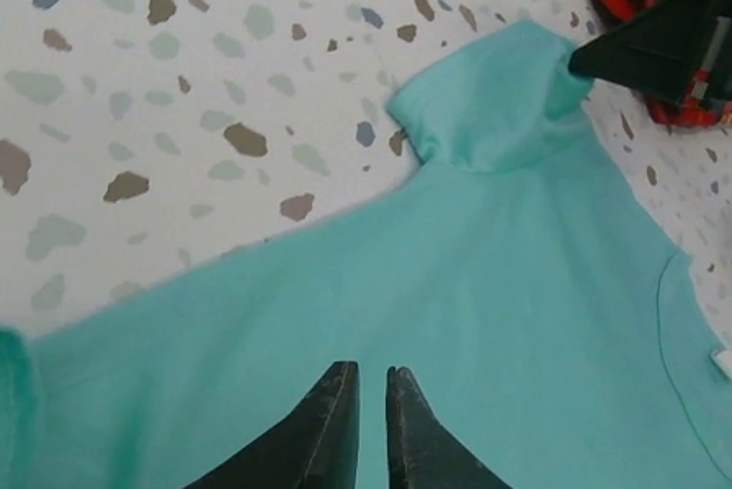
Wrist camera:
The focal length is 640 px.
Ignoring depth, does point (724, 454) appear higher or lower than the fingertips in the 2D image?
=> In the 2D image, point (724, 454) appears lower than the fingertips.
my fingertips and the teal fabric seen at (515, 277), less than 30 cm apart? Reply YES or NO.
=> YES
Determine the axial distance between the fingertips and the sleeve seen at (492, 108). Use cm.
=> Still 25.8 cm.
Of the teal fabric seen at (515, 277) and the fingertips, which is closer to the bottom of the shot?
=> The fingertips are nearer the bottom of the shot than the teal fabric seen at (515, 277).
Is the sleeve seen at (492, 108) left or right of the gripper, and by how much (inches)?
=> That's 2.5 in to the right.
